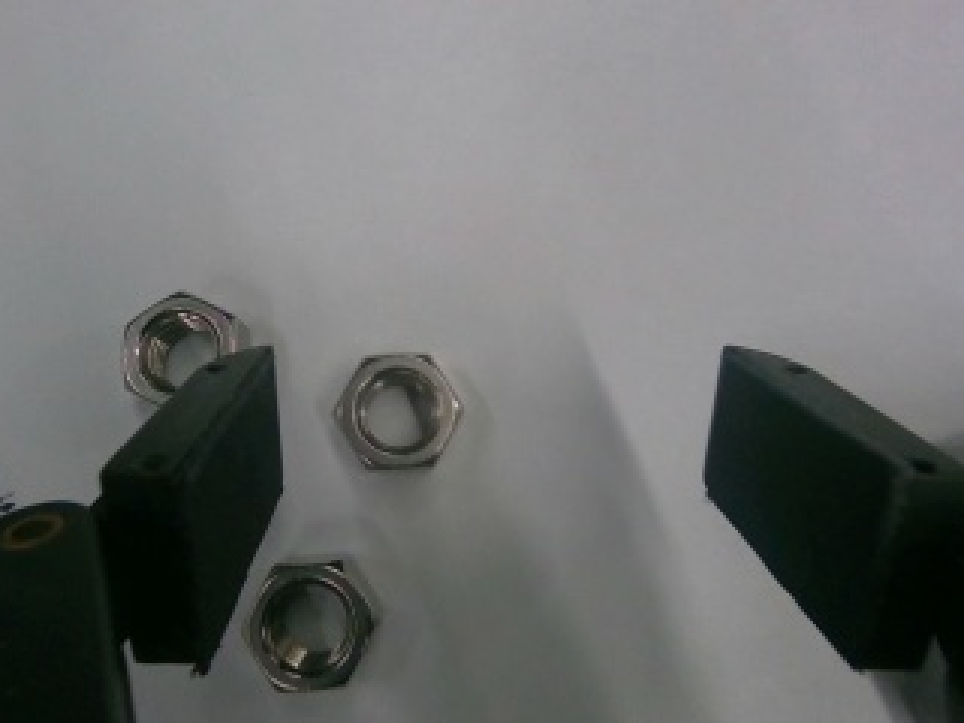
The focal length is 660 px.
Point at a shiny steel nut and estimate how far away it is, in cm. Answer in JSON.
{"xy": [182, 314], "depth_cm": 11.9}
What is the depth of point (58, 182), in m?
0.14
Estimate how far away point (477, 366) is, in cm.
13.1
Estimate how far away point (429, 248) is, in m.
0.14
